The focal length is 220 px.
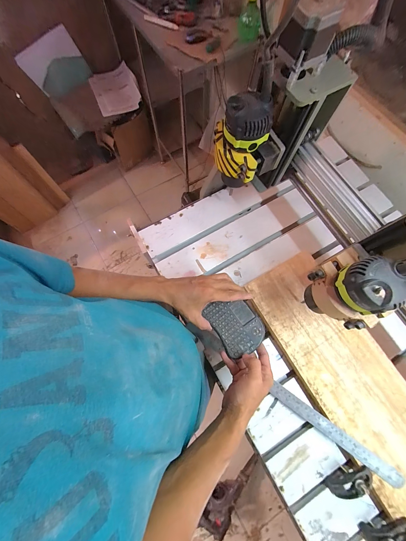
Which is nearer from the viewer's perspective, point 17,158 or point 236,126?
point 236,126

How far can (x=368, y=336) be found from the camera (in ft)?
1.663

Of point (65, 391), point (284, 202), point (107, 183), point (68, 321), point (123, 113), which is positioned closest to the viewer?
point (65, 391)

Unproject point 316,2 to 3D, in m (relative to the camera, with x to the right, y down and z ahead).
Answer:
(0.131, -0.310, 0.249)

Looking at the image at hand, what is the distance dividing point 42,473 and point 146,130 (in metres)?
1.612

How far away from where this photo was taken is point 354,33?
0.987 feet

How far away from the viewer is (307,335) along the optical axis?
504mm

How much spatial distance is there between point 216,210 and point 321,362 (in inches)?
18.13

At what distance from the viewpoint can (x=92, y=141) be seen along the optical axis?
4.555 feet

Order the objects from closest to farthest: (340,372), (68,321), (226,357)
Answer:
1. (68,321)
2. (226,357)
3. (340,372)

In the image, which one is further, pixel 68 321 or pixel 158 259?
pixel 158 259

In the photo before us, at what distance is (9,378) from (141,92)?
151.7 centimetres

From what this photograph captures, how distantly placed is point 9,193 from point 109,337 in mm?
1580

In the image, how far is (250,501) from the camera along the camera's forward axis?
1072 millimetres

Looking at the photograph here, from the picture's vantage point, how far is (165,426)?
0.905ft

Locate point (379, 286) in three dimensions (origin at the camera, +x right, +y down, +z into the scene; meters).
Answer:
(0.226, 0.021, 0.277)

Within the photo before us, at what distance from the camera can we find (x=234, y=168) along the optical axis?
0.399m

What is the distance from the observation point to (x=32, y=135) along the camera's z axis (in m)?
1.392

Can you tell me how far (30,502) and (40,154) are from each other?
1949 millimetres

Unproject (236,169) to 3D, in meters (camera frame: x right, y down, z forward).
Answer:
(0.062, -0.188, 0.400)

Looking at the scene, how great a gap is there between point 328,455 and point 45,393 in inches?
23.19

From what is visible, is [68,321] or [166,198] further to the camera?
[166,198]

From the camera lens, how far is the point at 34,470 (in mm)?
132
